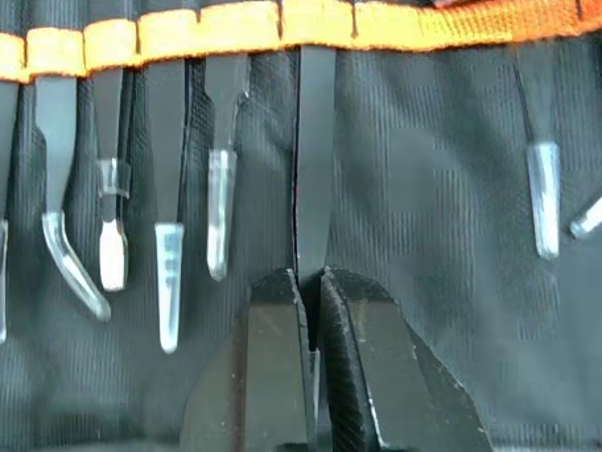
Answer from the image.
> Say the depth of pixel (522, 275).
11.3 cm.
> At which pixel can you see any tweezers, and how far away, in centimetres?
(312, 153), 11.3 cm
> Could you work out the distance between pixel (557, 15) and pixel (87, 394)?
13.3 cm.
